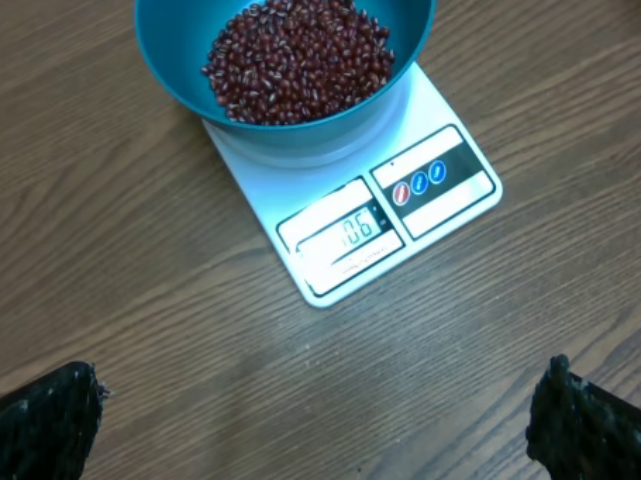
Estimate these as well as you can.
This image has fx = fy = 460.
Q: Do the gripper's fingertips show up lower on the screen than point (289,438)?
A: No.
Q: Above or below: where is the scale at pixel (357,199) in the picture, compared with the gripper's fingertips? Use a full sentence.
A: The scale at pixel (357,199) appears above the gripper's fingertips in the picture.
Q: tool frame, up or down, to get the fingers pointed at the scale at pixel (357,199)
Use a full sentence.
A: To aim directly at the scale at pixel (357,199), the end effector must shift, in its own frame, down.
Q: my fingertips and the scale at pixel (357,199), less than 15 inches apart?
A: Yes.
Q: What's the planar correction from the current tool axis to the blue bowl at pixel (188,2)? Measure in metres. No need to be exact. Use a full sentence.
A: The sideways and vertical offset from the gripper's axis to the blue bowl at pixel (188,2) is 0.09 metres left and 0.07 metres up.
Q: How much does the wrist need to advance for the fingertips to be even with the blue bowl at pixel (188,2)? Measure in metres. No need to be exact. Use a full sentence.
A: Only counting the approach direction, the blue bowl at pixel (188,2) is forward of the fingertip plane by 0.26 metres.
